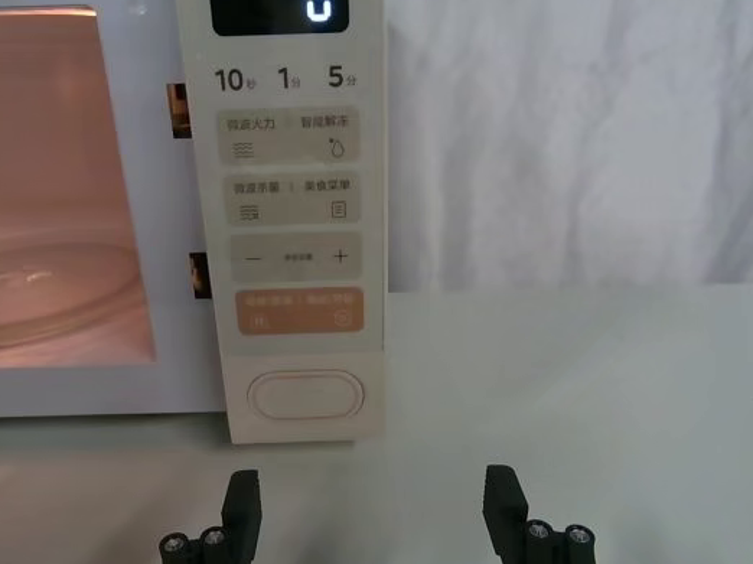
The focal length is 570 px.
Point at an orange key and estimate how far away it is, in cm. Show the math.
Pixel: (302, 312)
Opposite edges: (237, 313), (362, 308)
Span in the image = sqrt((362 - 237)^2 + (313 - 308)^2) = 125 px
Actual span ≈ 5.8 cm
Distance from the camera = focal length * actual span / span in the image = 570 * 5.8 / 125 = 26.4 cm
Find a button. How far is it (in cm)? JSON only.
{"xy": [306, 395], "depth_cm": 27.9}
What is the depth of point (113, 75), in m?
0.222
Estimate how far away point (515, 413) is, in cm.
33.5
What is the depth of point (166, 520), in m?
0.263
